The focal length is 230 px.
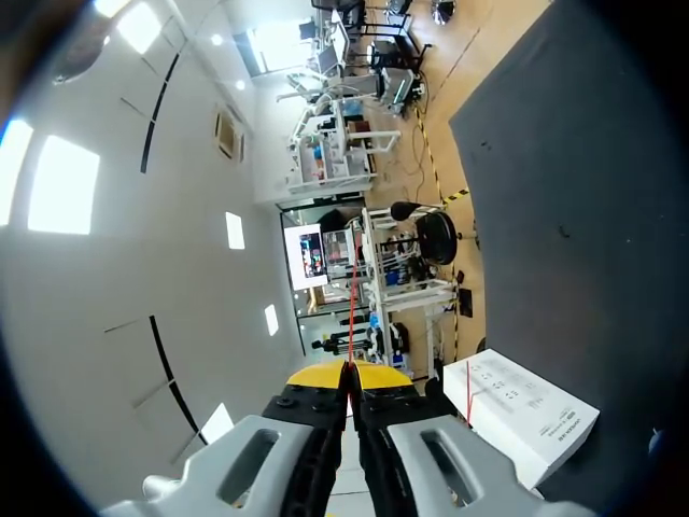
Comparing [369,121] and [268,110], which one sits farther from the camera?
[268,110]

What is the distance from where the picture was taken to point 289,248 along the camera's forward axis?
83.24 inches

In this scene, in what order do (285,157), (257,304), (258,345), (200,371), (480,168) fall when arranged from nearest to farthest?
(480,168) → (200,371) → (258,345) → (257,304) → (285,157)

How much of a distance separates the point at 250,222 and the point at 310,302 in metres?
2.740

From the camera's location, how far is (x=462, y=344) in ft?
6.087

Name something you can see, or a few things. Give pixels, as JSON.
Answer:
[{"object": "white block", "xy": [528, 414]}]

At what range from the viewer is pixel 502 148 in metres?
0.253

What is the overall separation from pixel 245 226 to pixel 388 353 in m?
3.394

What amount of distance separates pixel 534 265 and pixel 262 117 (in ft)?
18.496

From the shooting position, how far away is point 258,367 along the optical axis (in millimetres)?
3445

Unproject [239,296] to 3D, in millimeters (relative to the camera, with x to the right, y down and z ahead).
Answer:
(-1778, 527, 3317)

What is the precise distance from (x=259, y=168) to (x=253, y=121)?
128.5 centimetres

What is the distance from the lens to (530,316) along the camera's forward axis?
0.255 metres

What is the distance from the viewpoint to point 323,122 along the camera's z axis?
4327 mm

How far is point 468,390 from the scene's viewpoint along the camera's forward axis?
26.3cm

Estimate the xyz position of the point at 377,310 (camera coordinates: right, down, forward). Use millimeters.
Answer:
(229, 397, 1890)

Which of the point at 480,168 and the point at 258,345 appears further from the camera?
the point at 258,345

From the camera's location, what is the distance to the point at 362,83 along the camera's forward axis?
6.189ft
